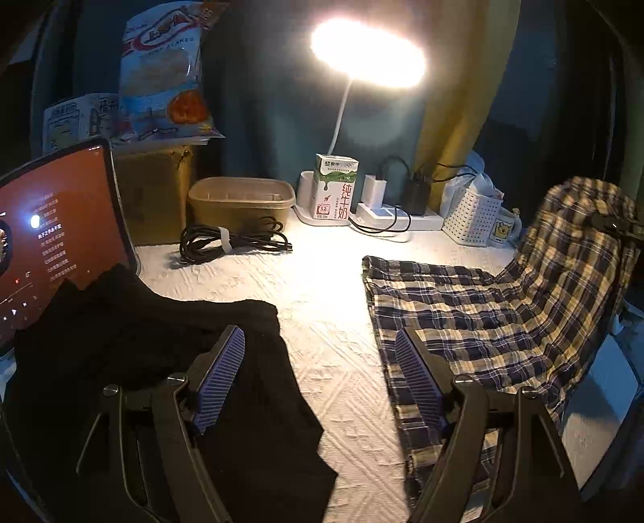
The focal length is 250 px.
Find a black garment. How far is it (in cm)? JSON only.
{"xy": [160, 354], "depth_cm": 15.3}
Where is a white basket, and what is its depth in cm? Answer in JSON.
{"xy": [471, 217], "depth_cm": 41.4}
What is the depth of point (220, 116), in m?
0.346
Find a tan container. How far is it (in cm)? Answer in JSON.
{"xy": [241, 198], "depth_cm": 33.0}
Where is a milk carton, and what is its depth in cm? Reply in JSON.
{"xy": [336, 186], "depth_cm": 39.0}
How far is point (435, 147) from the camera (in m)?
0.417
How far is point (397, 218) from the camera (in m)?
0.443
